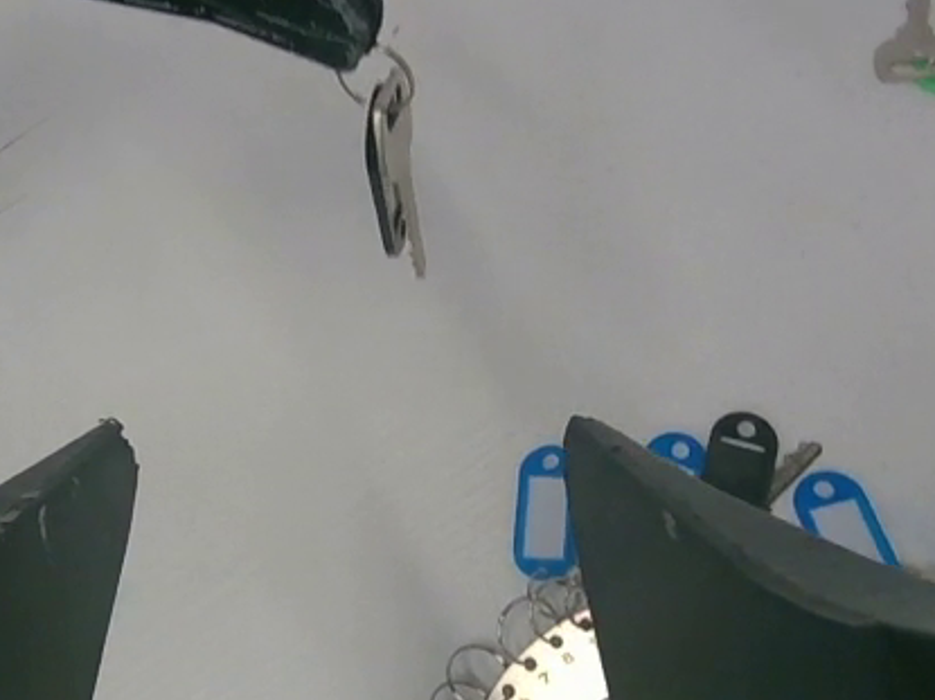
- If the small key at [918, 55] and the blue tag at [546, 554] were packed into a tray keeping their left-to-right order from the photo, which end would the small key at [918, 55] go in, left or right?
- Right
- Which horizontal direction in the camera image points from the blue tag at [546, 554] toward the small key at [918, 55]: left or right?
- Right
